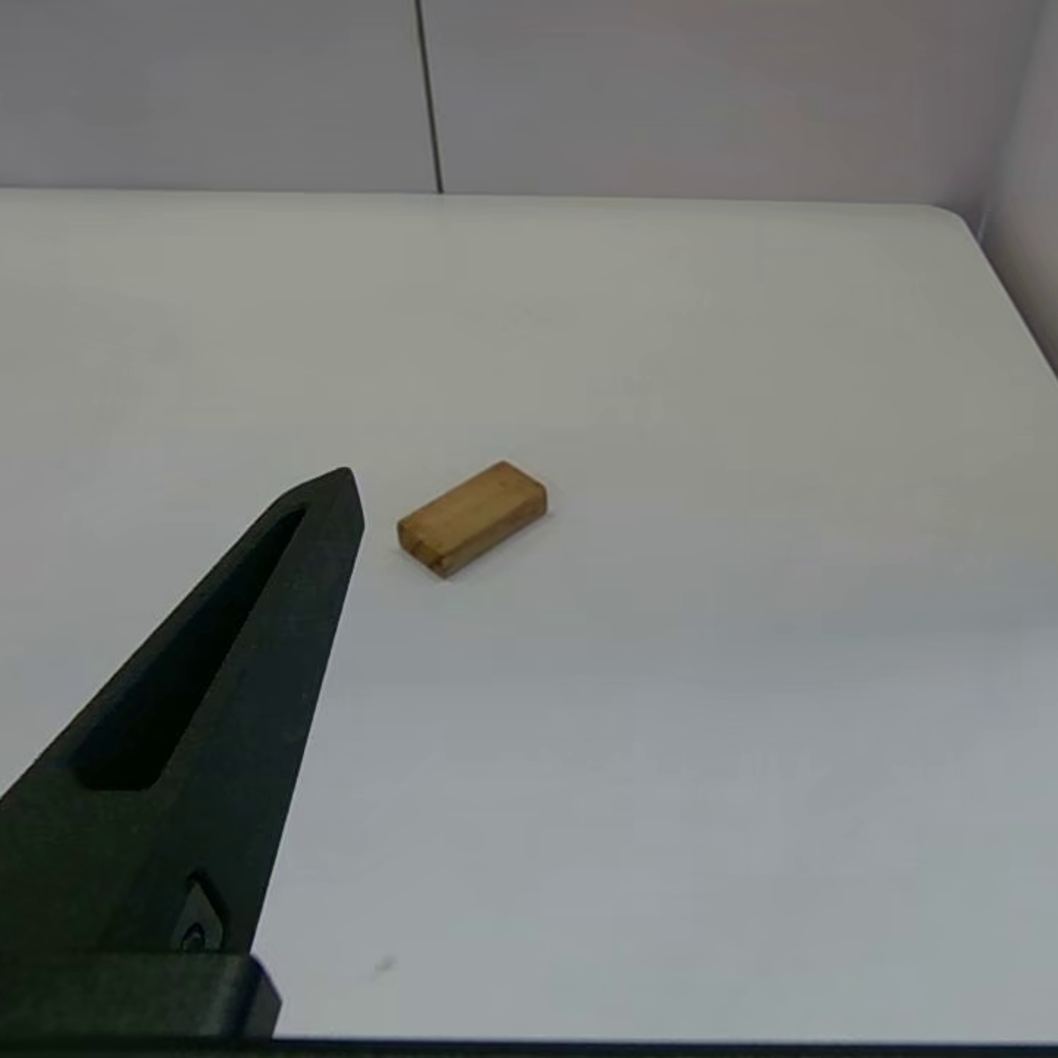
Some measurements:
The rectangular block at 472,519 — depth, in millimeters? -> It's 394 millimeters away.
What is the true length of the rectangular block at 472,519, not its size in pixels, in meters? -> About 0.063 meters, I think.
